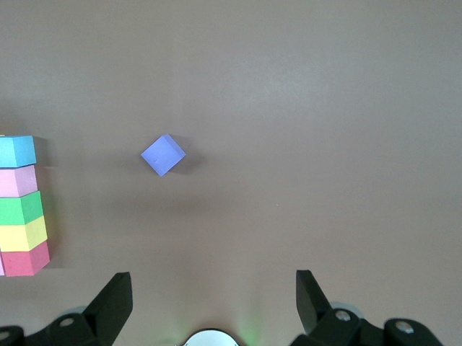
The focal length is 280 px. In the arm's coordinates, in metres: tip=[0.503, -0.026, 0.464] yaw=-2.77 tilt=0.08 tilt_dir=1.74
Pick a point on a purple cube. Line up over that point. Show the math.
Purple cube: pixel (164, 153)
Where the gripper would land: (228, 161)
Offset right in the picture ≈ -0.127 m
Offset up in the picture ≈ 0.027 m
Picture right, in the arm's axes = (cos(yaw), sin(yaw)) = (cos(-2.77), sin(-2.77)) = (-0.932, -0.363)
Picture up, in the arm's axes = (-sin(yaw), cos(yaw)) = (0.363, -0.932)
Move = offset right * picture right + offset up * picture up = -0.127 * (-0.932, -0.363) + 0.027 * (0.363, -0.932) = (0.128, 0.021) m
New position = tip + move = (0.503, -0.026) + (0.128, 0.021) = (0.631, -0.005) m
Distance to move = sqrt(0.128^2 + 0.021^2) = 0.130 m
Lined up already (within 0.02 m)? 0.130 >= 0.02, so no
